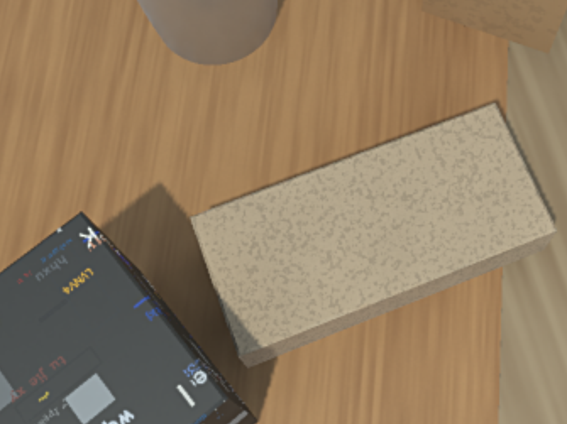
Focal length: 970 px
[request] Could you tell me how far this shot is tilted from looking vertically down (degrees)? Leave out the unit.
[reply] 17
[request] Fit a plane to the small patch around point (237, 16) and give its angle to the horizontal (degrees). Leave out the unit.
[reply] 87
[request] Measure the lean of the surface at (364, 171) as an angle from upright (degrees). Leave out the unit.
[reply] 90
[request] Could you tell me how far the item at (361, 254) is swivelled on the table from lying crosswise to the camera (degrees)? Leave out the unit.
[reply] 20
